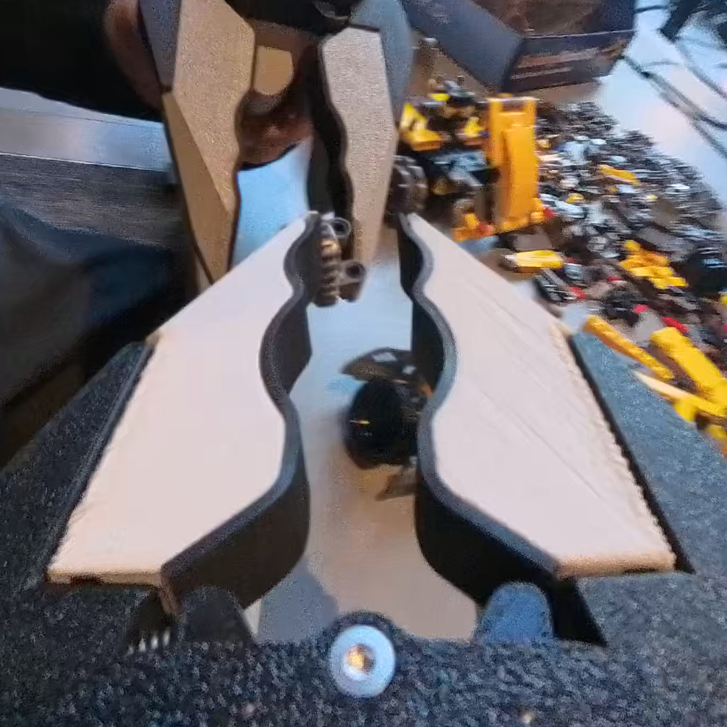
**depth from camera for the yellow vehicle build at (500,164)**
33.4 cm

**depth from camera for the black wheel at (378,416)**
24.4 cm

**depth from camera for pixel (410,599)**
22.9 cm

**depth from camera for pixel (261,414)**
8.3 cm

